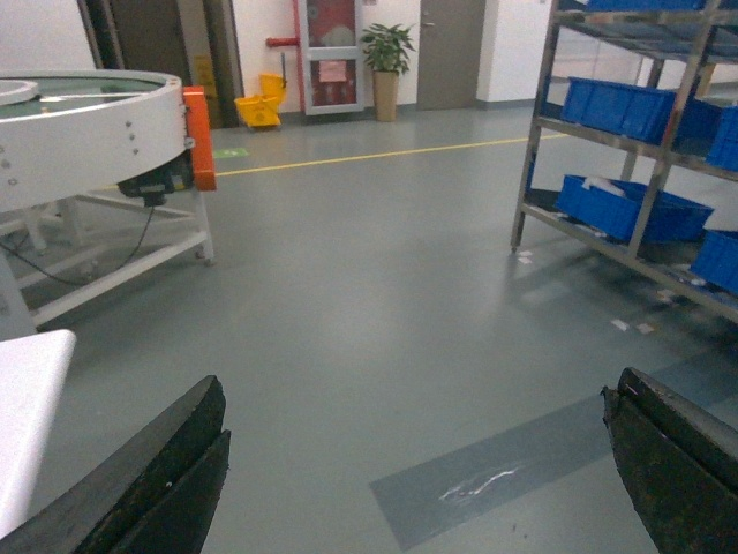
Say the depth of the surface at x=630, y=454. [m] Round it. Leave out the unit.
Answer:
0.10
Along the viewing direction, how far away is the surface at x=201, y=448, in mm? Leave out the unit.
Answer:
91
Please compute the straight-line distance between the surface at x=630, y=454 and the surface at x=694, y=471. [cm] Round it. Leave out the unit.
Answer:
2
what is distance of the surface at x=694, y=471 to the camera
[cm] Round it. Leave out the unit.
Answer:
8
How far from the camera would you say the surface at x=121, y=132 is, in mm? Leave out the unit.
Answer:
1510
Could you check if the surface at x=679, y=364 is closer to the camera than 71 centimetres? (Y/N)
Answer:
N.
